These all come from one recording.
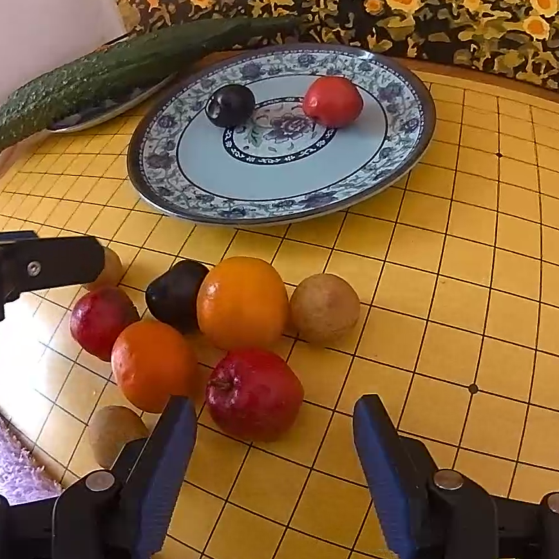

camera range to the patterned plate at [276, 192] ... 7.4 inches
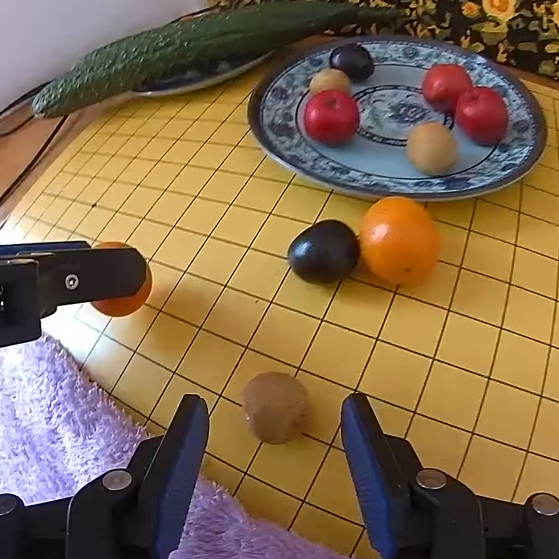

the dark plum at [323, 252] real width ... 1.1 inches
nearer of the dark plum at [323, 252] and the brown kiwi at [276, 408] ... the brown kiwi
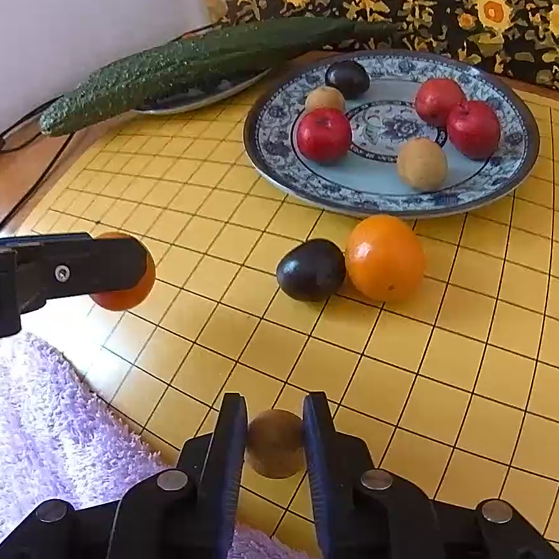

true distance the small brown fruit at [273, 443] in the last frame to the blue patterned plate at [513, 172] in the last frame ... 6.7 inches
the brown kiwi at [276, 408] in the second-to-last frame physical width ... 0.9 inches
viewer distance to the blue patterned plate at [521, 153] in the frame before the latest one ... 6.6 inches
